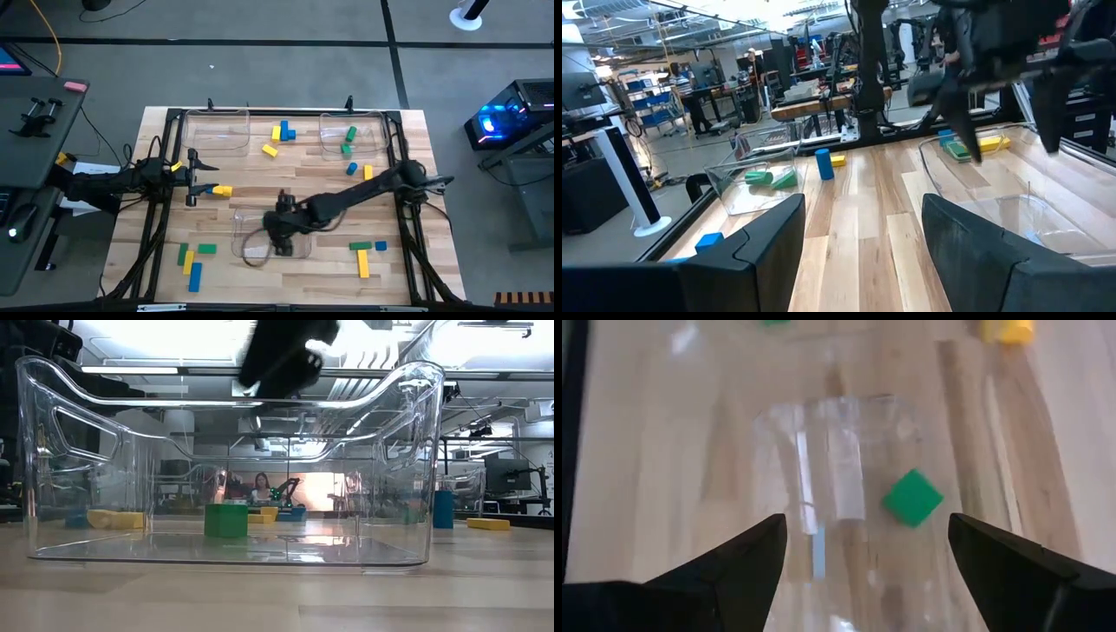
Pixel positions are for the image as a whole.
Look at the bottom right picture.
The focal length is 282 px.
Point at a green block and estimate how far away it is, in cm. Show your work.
Location: (913, 497)
Opposite edges: (896, 483), (928, 515)
Size in pixels = √((928 - 896)² + (515 - 483)²) = 45 px
Real size ≈ 3.0 cm
Depth = focal length · real size / size in pixels = 282 · 3.0 / 45 = 18.8 cm
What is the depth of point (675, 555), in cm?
21.7
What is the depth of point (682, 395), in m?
0.24
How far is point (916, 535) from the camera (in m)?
0.22
